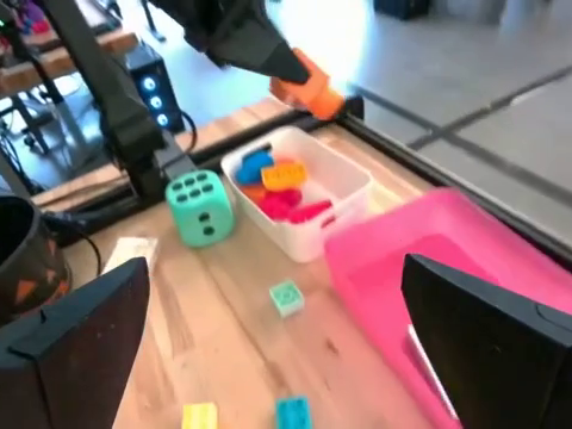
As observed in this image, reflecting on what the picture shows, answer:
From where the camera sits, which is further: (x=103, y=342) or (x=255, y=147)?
(x=255, y=147)

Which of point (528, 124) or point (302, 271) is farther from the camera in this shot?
point (528, 124)

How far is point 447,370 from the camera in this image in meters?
0.09

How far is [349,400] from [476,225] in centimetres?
25.6

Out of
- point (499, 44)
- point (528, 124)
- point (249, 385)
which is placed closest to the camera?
point (249, 385)

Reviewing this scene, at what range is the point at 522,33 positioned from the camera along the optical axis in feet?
9.48

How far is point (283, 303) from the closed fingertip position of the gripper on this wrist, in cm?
36.4

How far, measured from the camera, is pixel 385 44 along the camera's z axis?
3.09 m

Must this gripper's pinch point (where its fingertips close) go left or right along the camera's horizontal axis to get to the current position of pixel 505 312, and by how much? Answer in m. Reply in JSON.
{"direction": "right", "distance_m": 0.040}

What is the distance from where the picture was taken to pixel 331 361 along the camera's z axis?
0.42 metres

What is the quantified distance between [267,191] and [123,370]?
20.21 inches

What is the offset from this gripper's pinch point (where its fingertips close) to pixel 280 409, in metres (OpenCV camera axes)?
(-0.006, 0.169, 0.264)

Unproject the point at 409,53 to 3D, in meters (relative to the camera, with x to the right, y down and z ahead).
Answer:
(0.895, -1.184, 2.922)

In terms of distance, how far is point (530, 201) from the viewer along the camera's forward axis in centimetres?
173.1

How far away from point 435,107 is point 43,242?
2.32 meters

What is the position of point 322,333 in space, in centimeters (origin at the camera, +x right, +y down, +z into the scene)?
(4.0, 13.5, 45.1)

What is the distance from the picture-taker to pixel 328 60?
9.996ft

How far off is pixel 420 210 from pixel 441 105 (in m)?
2.09

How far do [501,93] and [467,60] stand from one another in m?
0.49

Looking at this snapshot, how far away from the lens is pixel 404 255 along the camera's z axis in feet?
1.70

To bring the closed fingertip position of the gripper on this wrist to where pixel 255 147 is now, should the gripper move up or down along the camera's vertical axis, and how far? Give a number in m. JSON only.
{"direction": "up", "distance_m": 0.125}

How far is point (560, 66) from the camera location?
2.49 meters

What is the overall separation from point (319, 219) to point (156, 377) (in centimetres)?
26.5

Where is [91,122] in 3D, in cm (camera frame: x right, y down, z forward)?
(-138.3, -65.6, 262.2)

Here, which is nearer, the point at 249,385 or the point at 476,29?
the point at 249,385

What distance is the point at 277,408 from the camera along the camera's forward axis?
0.38 metres

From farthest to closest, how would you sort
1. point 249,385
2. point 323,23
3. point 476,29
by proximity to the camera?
point 323,23 > point 476,29 > point 249,385
